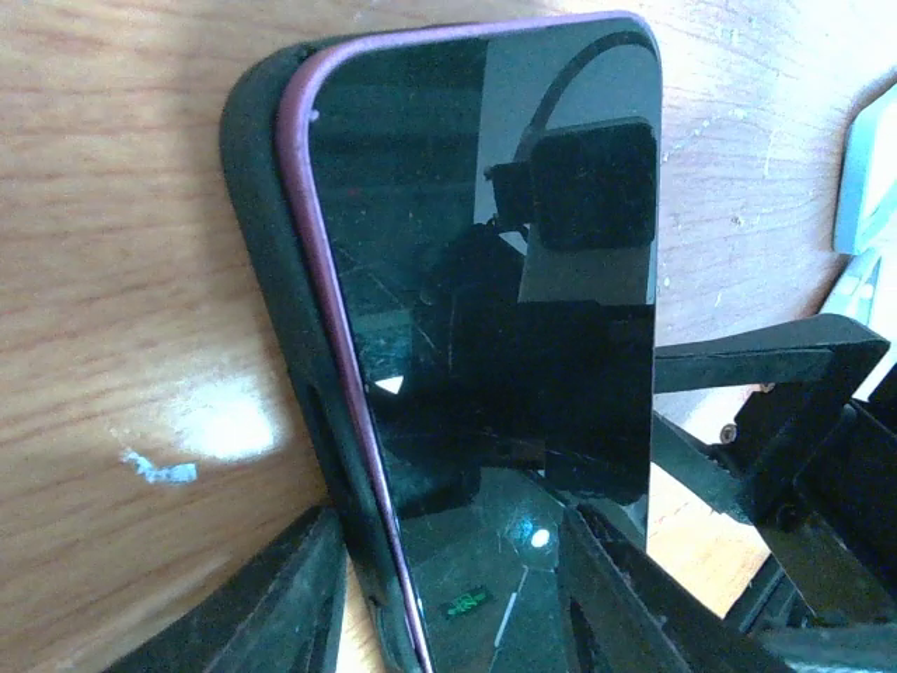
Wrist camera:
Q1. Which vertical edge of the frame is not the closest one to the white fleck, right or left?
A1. Right

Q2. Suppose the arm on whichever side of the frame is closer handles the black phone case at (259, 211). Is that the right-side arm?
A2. No

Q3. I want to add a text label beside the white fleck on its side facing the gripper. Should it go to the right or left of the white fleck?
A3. Right

